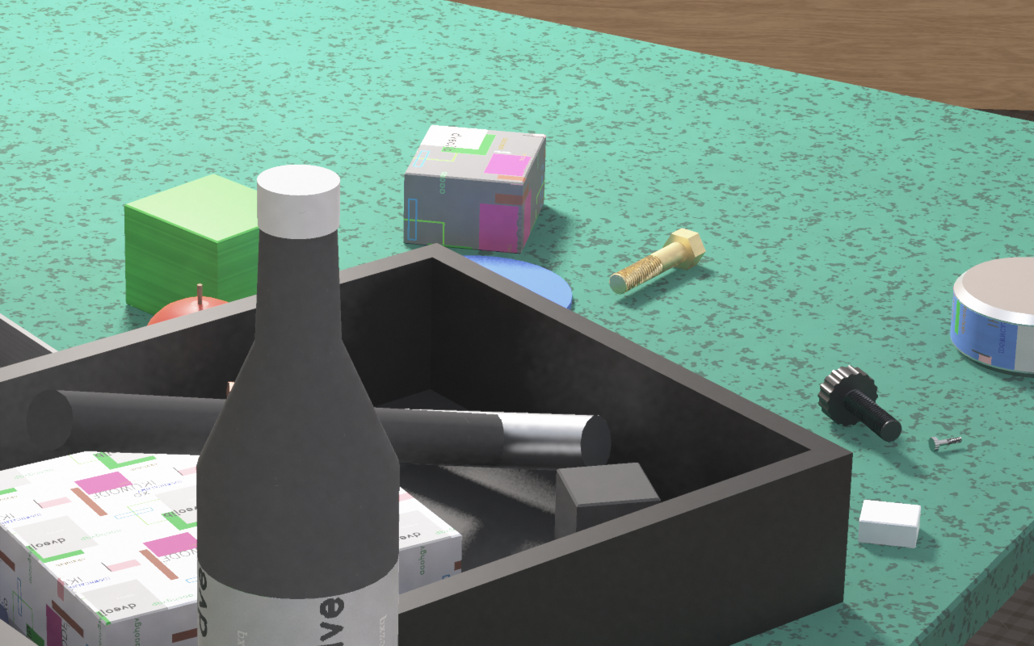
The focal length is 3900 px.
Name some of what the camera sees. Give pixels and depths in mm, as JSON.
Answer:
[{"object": "block", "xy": [889, 524], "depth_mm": 1813}, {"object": "bolt", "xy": [856, 402], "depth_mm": 1920}]

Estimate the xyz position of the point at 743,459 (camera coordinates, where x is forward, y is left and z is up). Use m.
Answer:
(1.776, -0.103, -0.062)

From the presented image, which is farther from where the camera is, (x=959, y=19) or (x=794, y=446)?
(x=959, y=19)

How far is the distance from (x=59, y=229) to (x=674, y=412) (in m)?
0.48

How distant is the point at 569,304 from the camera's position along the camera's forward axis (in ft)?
6.76

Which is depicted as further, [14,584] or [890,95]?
[890,95]

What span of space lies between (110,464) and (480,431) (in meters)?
0.18

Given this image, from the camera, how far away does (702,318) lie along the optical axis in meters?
2.06

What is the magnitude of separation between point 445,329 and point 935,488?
0.26 metres

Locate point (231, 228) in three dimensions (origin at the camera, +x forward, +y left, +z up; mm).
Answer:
(2004, 147, 49)

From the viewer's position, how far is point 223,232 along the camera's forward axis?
2.00 metres

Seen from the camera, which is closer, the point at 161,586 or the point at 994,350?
the point at 161,586

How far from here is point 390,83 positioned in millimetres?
2371

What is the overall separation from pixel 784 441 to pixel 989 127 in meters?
0.62

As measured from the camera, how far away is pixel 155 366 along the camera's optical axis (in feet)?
6.03

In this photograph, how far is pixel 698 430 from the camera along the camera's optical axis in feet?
5.89

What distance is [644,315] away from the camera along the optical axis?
2.06 meters

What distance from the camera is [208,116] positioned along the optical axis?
2.31 metres
